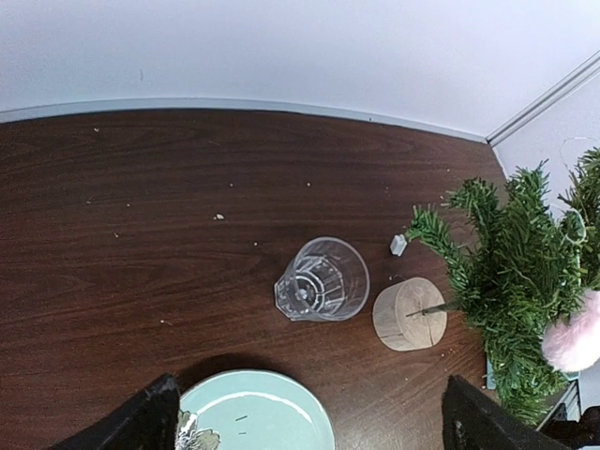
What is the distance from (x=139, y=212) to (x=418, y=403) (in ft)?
1.470

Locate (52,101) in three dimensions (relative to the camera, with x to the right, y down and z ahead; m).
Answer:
(-0.369, -0.192, 0.325)

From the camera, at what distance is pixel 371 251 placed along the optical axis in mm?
448

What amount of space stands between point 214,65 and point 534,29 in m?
0.577

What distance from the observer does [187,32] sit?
12.66 inches

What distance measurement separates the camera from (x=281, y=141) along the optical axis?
0.455 metres

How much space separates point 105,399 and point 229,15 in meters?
0.458

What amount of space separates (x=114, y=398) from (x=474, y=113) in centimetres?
86.8

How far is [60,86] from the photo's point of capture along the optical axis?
31.2cm

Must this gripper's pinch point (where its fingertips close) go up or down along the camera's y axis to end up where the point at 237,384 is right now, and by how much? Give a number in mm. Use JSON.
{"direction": "down", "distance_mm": 102}

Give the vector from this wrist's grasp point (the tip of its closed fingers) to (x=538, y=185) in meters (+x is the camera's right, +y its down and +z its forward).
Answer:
(0.164, -0.089, 0.091)

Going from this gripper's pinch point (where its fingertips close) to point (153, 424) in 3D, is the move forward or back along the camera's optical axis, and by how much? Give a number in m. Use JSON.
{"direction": "back", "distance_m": 0.018}

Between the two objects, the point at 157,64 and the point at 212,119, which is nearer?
the point at 157,64

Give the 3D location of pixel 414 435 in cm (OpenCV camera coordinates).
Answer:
(15.1, 28.3, 36.7)

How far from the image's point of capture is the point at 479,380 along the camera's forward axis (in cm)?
44.7

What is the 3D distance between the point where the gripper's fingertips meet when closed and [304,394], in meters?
0.252

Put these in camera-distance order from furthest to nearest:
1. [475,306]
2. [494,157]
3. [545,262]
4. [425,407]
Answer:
[494,157] > [425,407] > [475,306] > [545,262]

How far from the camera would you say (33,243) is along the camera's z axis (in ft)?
0.871

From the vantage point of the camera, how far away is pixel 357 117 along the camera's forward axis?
56.4cm

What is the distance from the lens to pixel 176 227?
0.347 metres

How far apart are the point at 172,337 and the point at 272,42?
15.40 inches

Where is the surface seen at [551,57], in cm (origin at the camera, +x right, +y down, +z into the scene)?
(53.7, -39.0, 47.7)

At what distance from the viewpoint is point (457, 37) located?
0.419 m

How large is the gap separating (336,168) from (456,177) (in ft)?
0.996

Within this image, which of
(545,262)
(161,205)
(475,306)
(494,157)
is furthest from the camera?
(494,157)

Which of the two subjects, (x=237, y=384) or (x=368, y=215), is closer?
(x=237, y=384)

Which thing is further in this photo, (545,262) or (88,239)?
(88,239)
